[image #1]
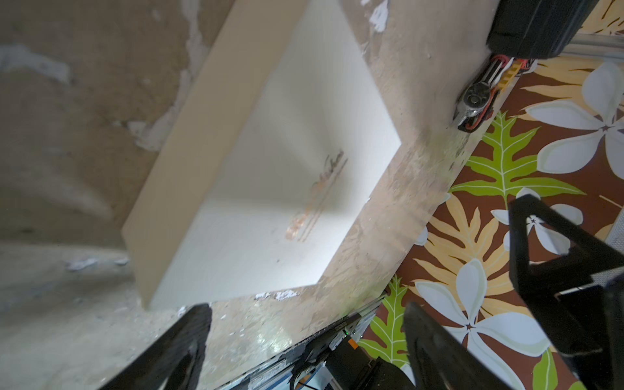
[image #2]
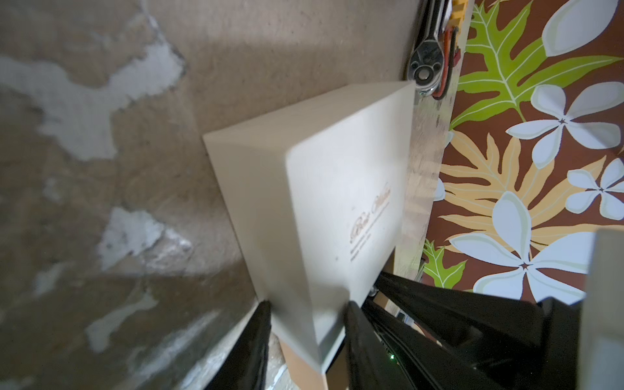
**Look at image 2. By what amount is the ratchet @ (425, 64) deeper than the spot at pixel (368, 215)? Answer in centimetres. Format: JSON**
{"value_cm": 8.8}

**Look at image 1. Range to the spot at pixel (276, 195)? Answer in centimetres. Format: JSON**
{"value_cm": 7.3}

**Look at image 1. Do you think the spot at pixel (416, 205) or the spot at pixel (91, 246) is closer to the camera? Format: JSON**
{"value": "spot at pixel (91, 246)"}

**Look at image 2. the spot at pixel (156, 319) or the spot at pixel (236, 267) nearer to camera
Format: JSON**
{"value": "spot at pixel (156, 319)"}

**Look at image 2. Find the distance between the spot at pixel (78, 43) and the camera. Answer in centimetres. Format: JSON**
{"value_cm": 4.4}

